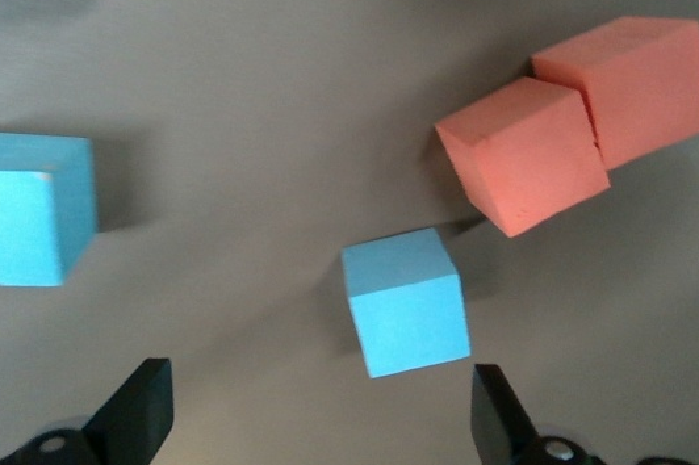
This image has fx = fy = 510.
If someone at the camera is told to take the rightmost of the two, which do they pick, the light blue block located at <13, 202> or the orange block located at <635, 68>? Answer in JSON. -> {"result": "the orange block"}
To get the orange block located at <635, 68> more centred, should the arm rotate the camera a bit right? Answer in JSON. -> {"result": "yes"}
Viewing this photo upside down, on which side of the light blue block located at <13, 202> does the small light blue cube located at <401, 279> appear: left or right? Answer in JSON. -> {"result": "left"}
